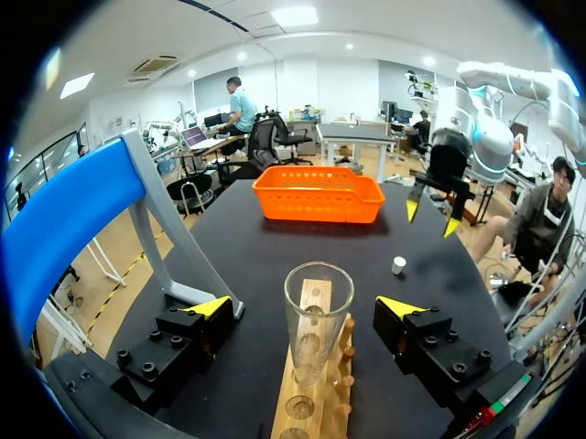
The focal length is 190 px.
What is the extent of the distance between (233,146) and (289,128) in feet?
5.233

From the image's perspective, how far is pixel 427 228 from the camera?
41.6cm

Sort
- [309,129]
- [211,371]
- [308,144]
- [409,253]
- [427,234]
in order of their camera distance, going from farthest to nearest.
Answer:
1. [308,144]
2. [309,129]
3. [427,234]
4. [409,253]
5. [211,371]

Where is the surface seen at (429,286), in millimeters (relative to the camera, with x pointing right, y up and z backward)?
(224, -102, -278)

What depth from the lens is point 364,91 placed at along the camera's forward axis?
3.884 m

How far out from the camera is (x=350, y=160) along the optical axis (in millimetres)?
2636

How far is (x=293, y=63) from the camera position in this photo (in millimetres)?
3585

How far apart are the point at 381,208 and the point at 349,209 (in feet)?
0.449

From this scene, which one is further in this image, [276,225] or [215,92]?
[215,92]

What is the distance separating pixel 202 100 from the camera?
437.8 centimetres

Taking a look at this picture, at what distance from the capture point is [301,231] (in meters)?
0.422

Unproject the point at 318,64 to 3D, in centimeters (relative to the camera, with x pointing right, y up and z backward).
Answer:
(39.6, 414.1, -358.6)

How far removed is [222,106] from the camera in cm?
449.1

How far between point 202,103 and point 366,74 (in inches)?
186.78

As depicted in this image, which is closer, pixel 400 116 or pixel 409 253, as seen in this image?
pixel 409 253

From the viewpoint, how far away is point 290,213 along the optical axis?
0.444 meters

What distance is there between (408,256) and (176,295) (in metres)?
0.437
